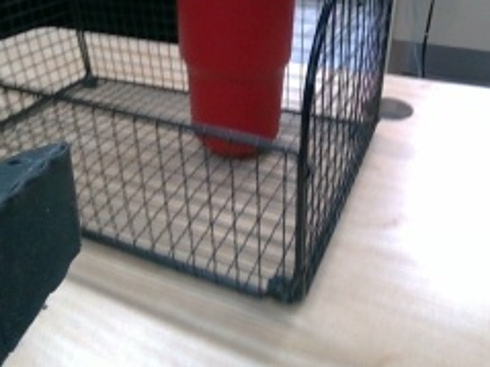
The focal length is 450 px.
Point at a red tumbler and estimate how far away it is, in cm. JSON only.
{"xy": [234, 54], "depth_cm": 29.7}
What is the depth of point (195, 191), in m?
0.32
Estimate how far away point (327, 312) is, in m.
0.23
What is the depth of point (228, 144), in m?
0.34
